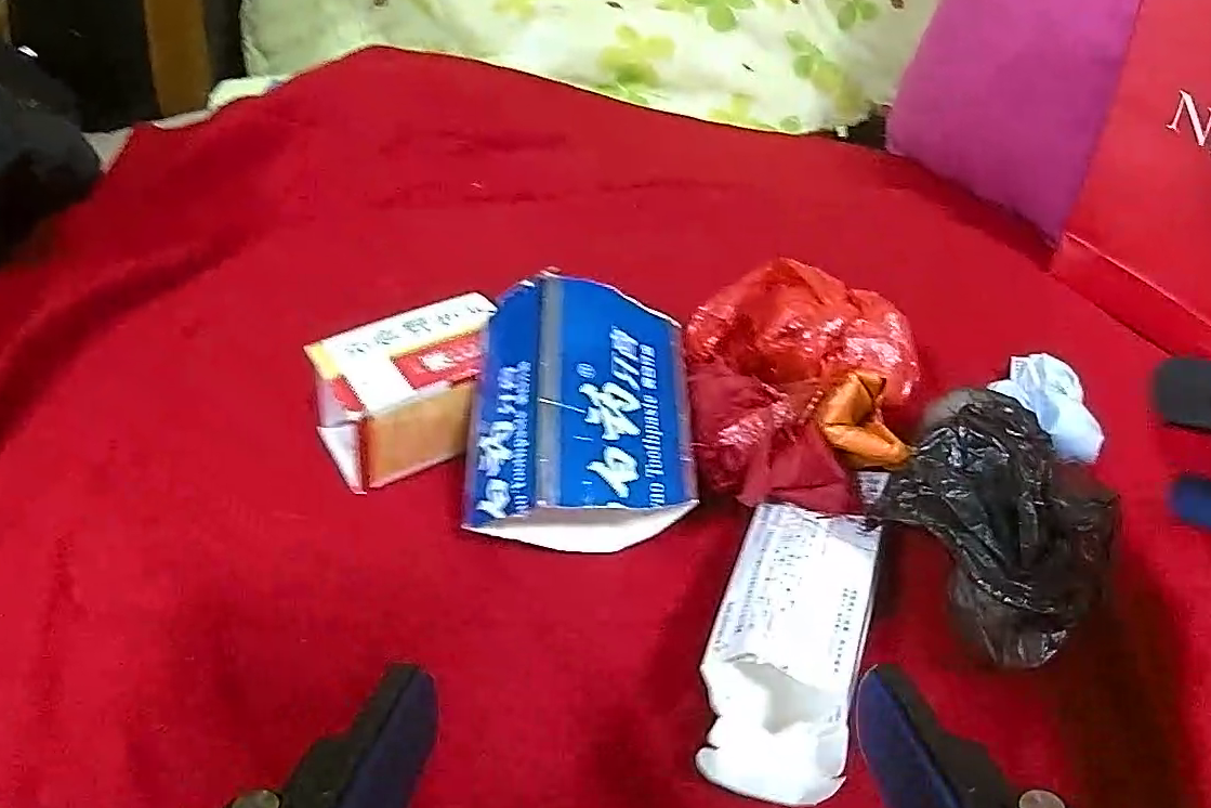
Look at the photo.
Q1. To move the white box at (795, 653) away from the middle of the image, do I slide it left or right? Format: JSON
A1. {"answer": "right"}

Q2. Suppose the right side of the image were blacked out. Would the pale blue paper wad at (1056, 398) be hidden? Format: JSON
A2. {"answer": "yes"}

